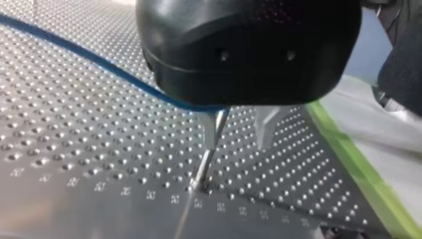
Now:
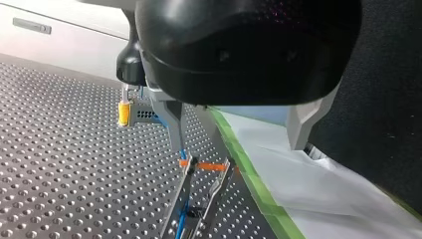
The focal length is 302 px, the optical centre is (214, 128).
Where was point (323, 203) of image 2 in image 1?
[394, 141]
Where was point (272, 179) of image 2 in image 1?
[337, 114]
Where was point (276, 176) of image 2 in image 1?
[342, 113]
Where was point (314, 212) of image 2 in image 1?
[381, 145]
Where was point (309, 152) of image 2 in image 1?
[383, 106]
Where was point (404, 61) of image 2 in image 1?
out of view
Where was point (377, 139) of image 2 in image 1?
out of view
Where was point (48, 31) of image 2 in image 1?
out of view
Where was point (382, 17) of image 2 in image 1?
out of view
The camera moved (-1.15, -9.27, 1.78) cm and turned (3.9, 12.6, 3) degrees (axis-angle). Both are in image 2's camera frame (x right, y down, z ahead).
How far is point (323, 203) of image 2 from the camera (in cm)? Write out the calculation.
Match in image 1: (394, 141)
Lens distortion: small
With the camera's turn undone = (394, 141) rotated by (-3.9, -12.6, -3) degrees = (315, 153)
Disparity in y = 153 - 203 = -50 px
Pixels from centre = 153 - 128 = 25 px
Depth = (focal length * move down - pixels from centre * move ahead) / disparity = (302 * (-9.27) - 25 * 1.78) / (-50) = (-2799.54 - 44.5) / (-50) = -2844.04 / (-50) = 56.9 cm
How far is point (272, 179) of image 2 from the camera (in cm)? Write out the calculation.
Match in image 1: (337, 114)
Lens distortion: small
With the camera's turn undone = (337, 114) rotated by (-3.9, -12.6, -3) degrees = (264, 131)
Disparity in y = 131 - 179 = -48 px
Pixels from centre = 131 - 128 = 3 px
Depth = (focal length * move down - pixels from centre * move ahead) / disparity = (302 * (-9.27) - 3 * 1.78) / (-48) = (-2799.54 - 5.34) / (-48) = -2804.88 / (-48) = 58.4 cm
